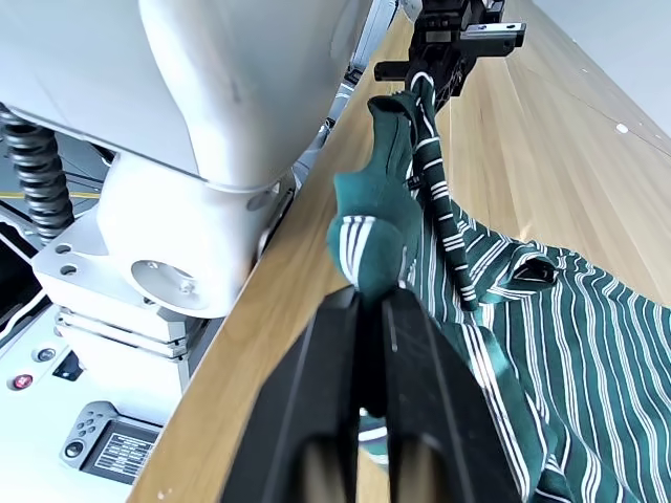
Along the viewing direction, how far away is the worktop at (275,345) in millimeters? Maybe 188 mm.
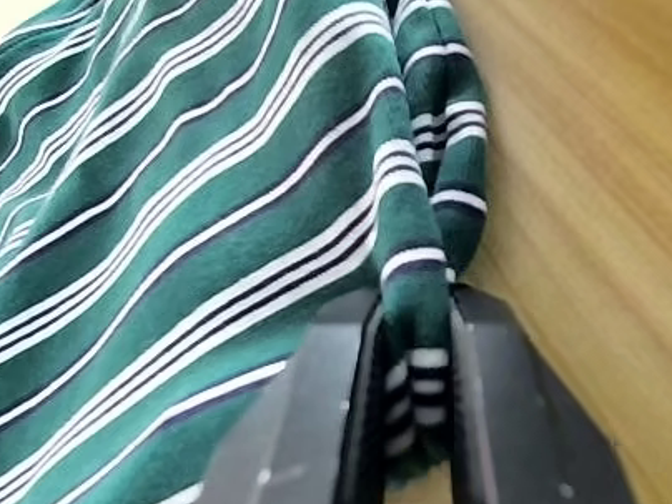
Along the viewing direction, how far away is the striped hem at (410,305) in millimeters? Maybe 80 mm.
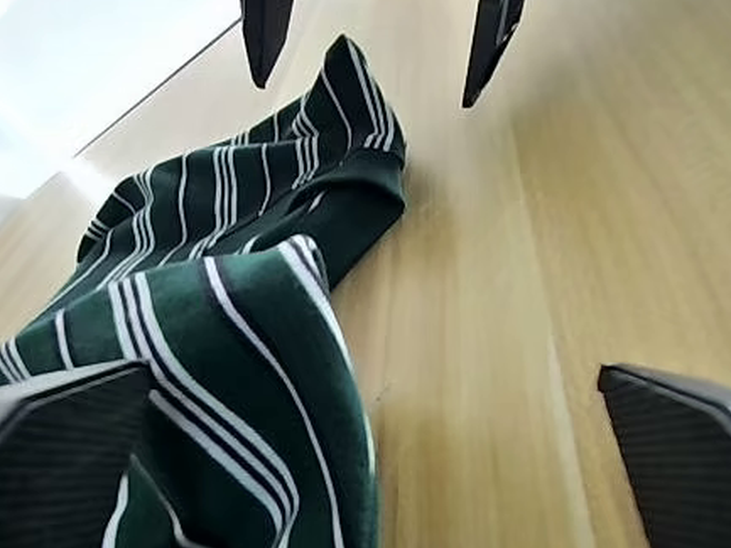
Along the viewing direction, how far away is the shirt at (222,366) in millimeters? Maybe 103 mm.
